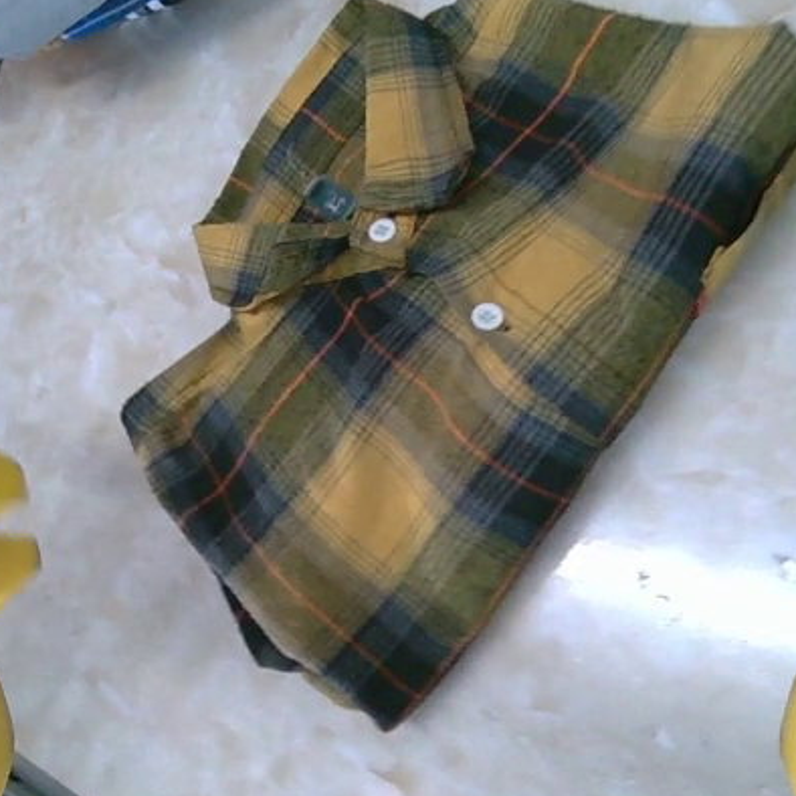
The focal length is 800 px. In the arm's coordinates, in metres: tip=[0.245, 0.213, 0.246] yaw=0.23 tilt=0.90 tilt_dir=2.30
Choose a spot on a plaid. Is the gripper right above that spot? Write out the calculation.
Plaid: pixel (366, 455)
Spot straight below the gripper: (724, 674)
Error right in the image ≈ -0.120 m
Error up in the image ≈ 0.087 m
Image right, in the arm's axes = (cos(yaw), sin(yaw)) = (cos(0.23), sin(0.23)) = (0.974, 0.228)
Image up, in the arm's axes = (-sin(yaw), cos(yaw)) = (-0.228, 0.974)
Move = error right * image right + error up * image up = -0.120 * (0.974, 0.228) + 0.087 * (-0.228, 0.974) = (-0.137, 0.057) m
Target = tip + move = (0.245, 0.213) + (-0.137, 0.057) = (0.108, 0.270) m
Length of the move = sqrt((-0.137)^2 + 0.057^2) = 0.148 m
Lined up (within 0.02 m)? 0.148 >= 0.02, so no
